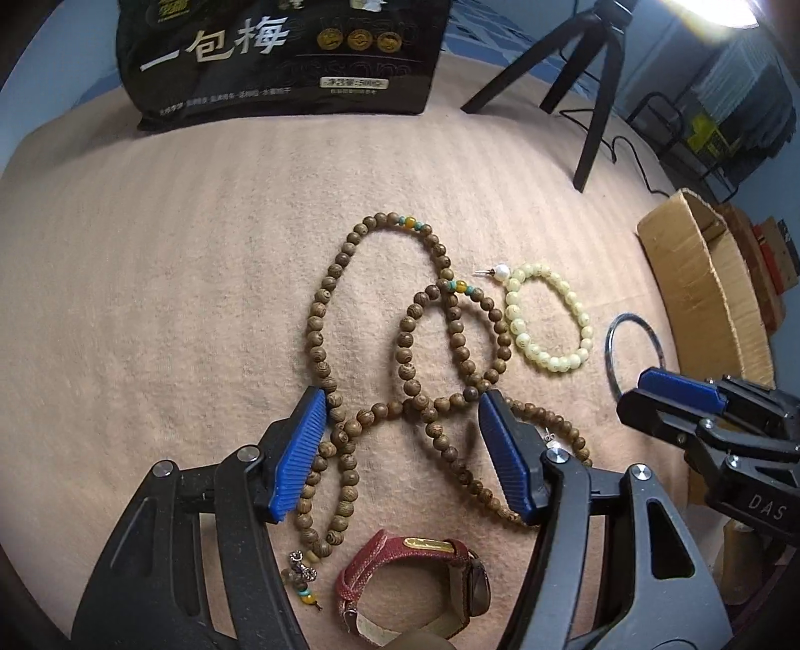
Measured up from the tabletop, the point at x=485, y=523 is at 0.0 in.
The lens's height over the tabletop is 4.9 in.
